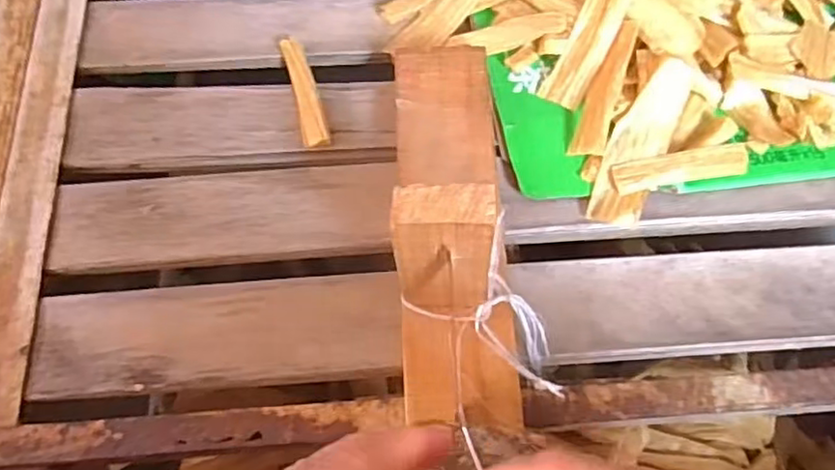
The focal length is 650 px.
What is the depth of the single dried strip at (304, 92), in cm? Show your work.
Edges: (290, 37), (317, 146)
True span ~ 7.4 cm
Span in the image = sqrt((317 - 290)**2 + (146 - 37)**2) = 112 px
Distance from the camera = focal length * true span / span in the image = 650 * 7.4 / 112 = 42.9 cm
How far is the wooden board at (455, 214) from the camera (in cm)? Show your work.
Edges: (435, 48), (472, 423)
True span ~ 19.3 cm
Span in the image = sqrt((472 - 435)**2 + (423 - 48)**2) = 377 px
Distance from the camera = focal length * true span / span in the image = 650 * 19.3 / 377 = 33.3 cm
